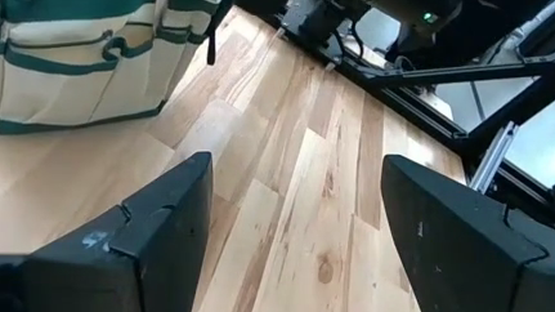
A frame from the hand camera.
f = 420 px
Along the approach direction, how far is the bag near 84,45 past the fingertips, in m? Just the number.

0.200

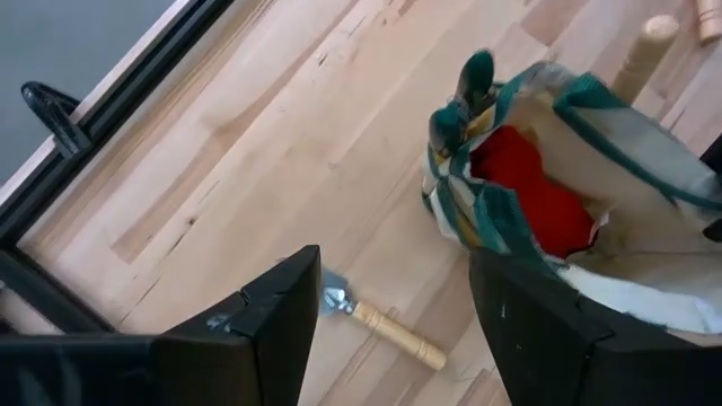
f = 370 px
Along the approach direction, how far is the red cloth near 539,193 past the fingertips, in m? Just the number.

0.194

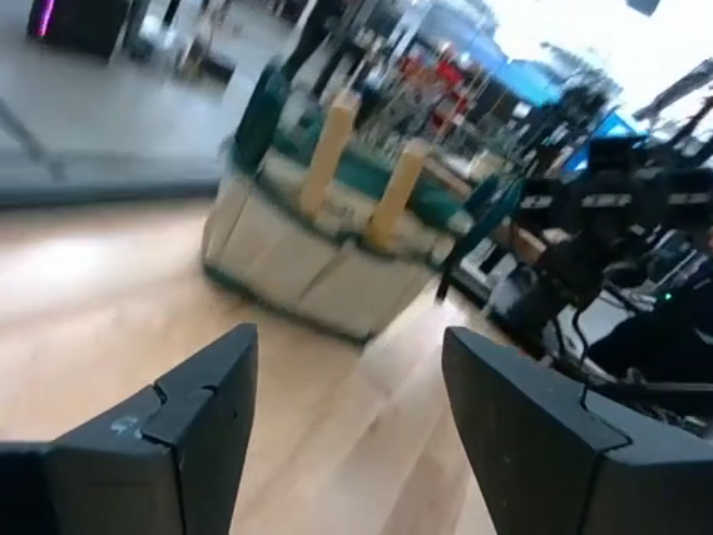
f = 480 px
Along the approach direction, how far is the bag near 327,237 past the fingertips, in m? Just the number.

0.256

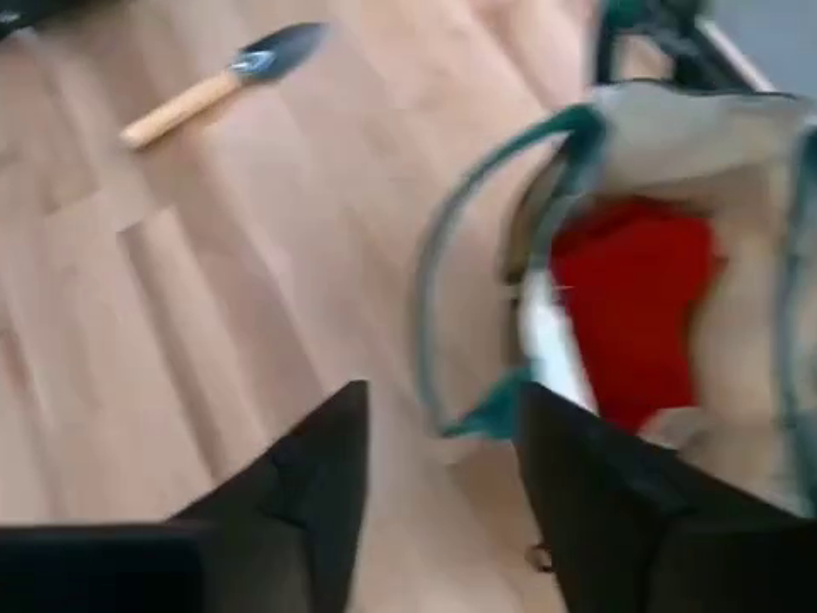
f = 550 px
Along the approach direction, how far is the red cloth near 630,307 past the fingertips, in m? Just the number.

0.165

